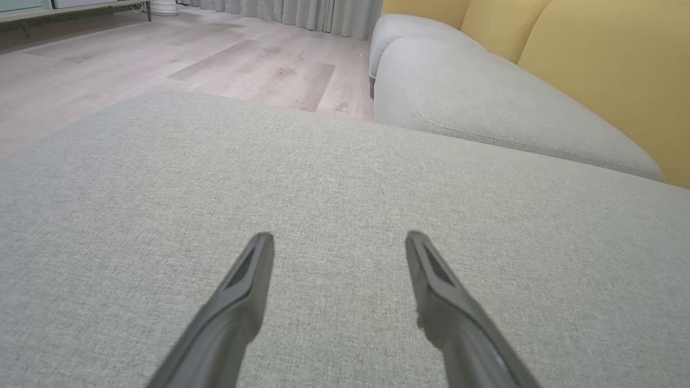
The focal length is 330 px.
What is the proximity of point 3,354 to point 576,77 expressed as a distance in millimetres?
1426

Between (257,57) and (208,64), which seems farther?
(257,57)

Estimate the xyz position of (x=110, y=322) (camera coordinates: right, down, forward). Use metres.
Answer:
(-0.125, 0.068, 0.166)

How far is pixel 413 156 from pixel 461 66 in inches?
29.17

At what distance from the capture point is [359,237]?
0.799 ft

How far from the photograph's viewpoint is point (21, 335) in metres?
0.153

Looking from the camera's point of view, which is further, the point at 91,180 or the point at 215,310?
the point at 91,180

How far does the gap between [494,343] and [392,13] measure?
2.984 m

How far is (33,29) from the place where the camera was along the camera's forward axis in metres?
1.922

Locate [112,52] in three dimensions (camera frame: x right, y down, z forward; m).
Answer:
(-1.252, -0.764, 1.771)

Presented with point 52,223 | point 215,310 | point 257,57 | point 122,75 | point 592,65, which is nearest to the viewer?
point 215,310

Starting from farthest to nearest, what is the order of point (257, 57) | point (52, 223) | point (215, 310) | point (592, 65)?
point (257, 57)
point (592, 65)
point (52, 223)
point (215, 310)

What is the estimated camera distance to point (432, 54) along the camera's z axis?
3.595 ft

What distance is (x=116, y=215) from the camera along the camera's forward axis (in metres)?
0.228

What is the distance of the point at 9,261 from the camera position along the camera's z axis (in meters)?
0.186

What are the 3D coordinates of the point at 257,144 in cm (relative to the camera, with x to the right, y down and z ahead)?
(-9.0, -5.0, 34.1)

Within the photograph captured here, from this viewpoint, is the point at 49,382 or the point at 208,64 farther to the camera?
the point at 208,64

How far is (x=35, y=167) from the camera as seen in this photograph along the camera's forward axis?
26.9cm

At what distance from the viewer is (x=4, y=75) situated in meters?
1.309

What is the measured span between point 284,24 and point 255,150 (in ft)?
12.074

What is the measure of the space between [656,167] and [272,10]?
3.647 metres

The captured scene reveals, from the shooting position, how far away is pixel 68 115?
111.3 centimetres

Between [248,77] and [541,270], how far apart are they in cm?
181.7
